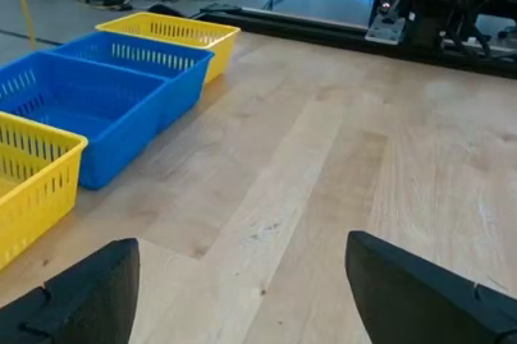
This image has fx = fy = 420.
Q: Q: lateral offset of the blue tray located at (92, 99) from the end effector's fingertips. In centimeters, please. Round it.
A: left 12
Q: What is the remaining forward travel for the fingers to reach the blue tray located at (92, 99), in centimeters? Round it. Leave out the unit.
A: 31
